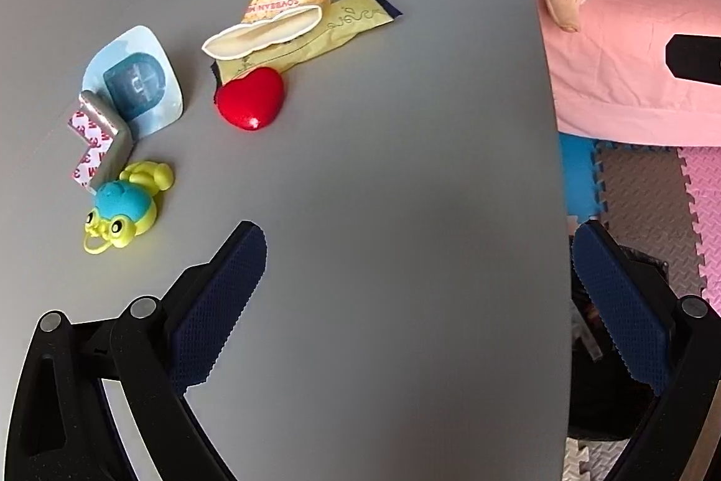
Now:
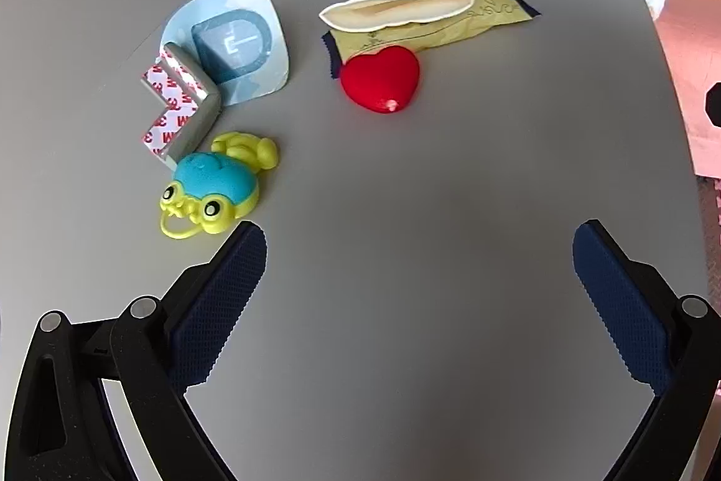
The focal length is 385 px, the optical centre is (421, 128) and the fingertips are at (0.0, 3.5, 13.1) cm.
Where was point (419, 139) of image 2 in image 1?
[284, 152]
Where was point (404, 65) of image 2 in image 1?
[266, 84]
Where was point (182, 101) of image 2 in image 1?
[102, 139]
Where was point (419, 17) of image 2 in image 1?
[281, 37]
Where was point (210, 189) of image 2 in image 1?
[115, 211]
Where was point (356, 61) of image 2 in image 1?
[228, 86]
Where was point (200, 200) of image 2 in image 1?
[109, 220]
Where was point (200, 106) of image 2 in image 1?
[114, 142]
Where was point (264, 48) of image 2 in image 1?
[160, 84]
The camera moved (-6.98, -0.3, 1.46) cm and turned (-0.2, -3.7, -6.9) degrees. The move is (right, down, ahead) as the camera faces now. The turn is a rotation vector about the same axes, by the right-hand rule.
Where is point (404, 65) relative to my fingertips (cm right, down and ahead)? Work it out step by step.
Same point in image 1: (266, 84)
Lens distortion: too large to triangulate
Estimated depth: about 22.3 cm
Right of the camera = (x - centre x) * depth / focal length = (404 - 421) * 22.3 / 385 = -1.0 cm
Down from the camera = (y - centre y) * depth / focal length = (65 - 128) * 22.3 / 385 = -3.6 cm
Offset = (right, down, depth) - fingertips = (-1.0, -3.6, 22.3) - (0.0, 3.5, 13.1) = (-1.0, -7.1, 9.2) cm
Between the fingers? no
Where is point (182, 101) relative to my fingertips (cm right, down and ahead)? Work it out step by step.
Same point in image 1: (102, 139)
Lens distortion: too large to triangulate
Estimated depth: about 21.5 cm
Right of the camera: about -15.6 cm
Down from the camera: about -1.8 cm
Offset = (right, down, depth) - fingertips = (-15.6, -1.8, 21.5) - (0.0, 3.5, 13.1) = (-15.6, -5.3, 8.4) cm
Between the fingers? no
